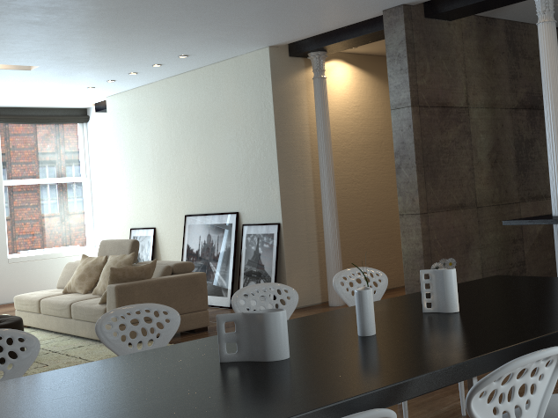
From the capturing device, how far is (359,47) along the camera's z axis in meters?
9.24

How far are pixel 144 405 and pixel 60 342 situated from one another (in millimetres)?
5922

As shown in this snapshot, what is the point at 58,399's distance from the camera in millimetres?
2401

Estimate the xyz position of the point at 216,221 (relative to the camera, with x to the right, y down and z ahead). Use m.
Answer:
(-0.77, 0.15, 9.77)

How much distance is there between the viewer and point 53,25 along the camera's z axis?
281 inches

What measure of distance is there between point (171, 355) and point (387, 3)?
5.05m

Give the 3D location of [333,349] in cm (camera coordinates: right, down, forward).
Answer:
(19, 50, 279)

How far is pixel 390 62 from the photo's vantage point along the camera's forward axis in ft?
24.2

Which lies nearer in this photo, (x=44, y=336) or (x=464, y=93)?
(x=464, y=93)

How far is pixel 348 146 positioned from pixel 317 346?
6801 millimetres

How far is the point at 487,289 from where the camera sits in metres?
3.96

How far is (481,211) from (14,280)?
7392 mm

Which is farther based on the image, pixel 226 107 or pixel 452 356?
pixel 226 107

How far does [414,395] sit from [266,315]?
2.03 feet

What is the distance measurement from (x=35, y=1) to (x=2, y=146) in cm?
651

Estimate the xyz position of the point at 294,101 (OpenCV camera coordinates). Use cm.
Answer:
(18, -125, 900)

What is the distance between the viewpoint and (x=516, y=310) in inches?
129

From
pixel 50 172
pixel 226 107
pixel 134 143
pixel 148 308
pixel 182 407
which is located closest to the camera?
pixel 182 407

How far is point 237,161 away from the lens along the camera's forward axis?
30.9 feet

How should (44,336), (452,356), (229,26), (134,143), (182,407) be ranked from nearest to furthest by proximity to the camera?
1. (182,407)
2. (452,356)
3. (229,26)
4. (44,336)
5. (134,143)

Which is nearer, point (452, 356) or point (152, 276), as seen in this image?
point (452, 356)

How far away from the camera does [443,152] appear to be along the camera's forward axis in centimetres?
747

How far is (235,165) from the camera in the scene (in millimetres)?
9448
